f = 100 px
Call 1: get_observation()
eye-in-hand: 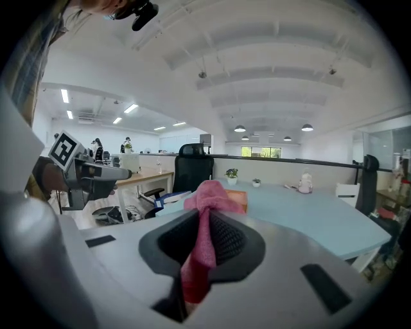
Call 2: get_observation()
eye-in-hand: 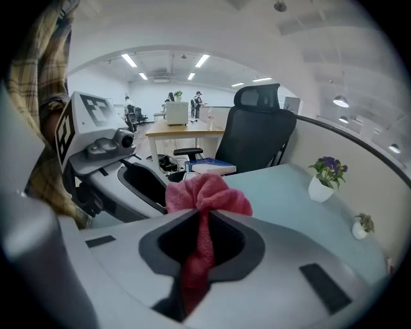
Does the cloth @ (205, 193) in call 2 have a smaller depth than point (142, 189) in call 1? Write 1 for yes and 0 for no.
1

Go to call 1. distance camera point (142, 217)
1.27 meters

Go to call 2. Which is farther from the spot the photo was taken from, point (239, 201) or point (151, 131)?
Point (151, 131)

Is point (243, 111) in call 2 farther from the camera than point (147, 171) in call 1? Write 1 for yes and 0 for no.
0

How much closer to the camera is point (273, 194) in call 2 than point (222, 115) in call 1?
4.72 meters

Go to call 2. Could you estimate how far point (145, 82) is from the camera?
3.70 meters

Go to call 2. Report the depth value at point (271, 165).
0.55 meters

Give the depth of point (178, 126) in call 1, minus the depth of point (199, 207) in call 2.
5.52 meters

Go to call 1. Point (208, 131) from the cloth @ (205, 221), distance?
5.16 meters

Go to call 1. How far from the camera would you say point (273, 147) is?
5.00 meters

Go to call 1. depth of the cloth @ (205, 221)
0.10 meters

